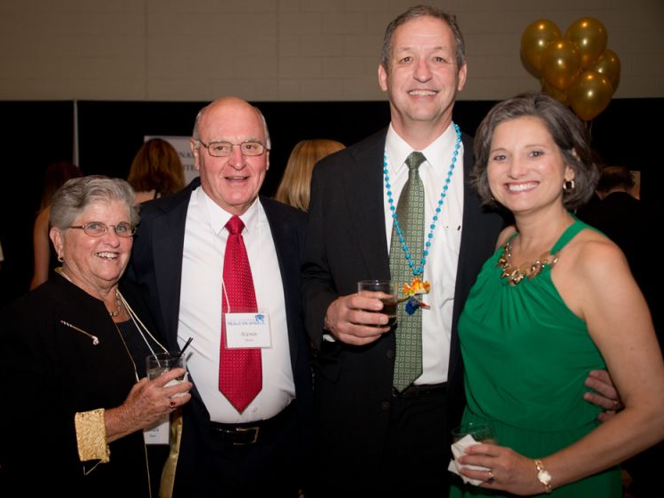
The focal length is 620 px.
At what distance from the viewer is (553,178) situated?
187 centimetres

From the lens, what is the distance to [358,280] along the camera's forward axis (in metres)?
2.16

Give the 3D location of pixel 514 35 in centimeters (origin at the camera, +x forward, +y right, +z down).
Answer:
(732, 214, -250)

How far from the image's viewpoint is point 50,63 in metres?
7.58

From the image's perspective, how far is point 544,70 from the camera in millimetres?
5940

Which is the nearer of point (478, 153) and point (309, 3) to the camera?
point (478, 153)

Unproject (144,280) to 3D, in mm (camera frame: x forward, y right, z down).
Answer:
(2488, -752, 127)

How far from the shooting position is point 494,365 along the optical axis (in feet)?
6.21

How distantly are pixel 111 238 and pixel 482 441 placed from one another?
4.74ft

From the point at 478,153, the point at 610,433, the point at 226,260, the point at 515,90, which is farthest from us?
the point at 515,90

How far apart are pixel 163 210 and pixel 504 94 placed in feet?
18.9

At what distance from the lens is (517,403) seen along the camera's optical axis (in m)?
1.85

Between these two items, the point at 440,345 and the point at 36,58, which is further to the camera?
the point at 36,58

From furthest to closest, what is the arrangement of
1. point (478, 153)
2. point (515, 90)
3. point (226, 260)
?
point (515, 90), point (226, 260), point (478, 153)

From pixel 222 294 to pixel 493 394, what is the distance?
109 cm

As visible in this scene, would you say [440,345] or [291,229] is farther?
[291,229]

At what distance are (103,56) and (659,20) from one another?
21.7ft

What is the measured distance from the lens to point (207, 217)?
2580 millimetres

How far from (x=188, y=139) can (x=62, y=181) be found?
2453 mm

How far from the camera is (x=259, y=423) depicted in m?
2.41

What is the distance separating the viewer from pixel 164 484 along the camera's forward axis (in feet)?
7.69

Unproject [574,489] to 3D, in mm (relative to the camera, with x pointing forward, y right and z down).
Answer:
(1805, 700, 694)

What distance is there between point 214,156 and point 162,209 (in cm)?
30
